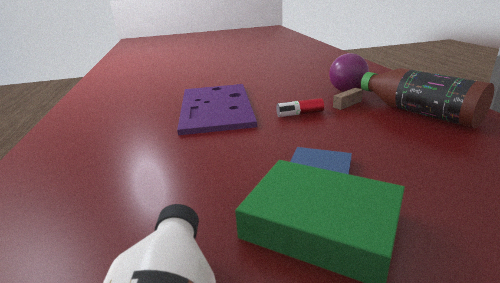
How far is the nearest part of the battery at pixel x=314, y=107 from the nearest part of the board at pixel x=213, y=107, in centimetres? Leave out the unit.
4
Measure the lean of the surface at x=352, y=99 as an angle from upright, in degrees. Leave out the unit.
0
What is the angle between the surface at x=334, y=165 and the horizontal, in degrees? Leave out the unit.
0
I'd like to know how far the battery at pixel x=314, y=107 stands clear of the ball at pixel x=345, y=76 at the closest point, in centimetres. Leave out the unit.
7
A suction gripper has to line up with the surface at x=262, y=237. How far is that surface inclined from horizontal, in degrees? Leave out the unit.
90
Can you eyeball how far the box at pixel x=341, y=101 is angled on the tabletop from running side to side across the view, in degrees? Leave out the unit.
37
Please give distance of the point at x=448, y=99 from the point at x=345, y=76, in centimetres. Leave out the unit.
17
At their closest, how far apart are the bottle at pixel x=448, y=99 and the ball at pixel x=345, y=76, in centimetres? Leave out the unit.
1
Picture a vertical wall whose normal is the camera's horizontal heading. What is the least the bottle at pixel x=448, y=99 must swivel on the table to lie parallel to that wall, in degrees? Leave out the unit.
52
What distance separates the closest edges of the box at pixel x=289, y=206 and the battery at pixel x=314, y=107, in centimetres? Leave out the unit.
17
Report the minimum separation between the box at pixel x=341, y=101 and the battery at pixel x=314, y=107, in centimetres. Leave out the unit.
2
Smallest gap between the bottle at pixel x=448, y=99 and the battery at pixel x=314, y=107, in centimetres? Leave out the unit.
8
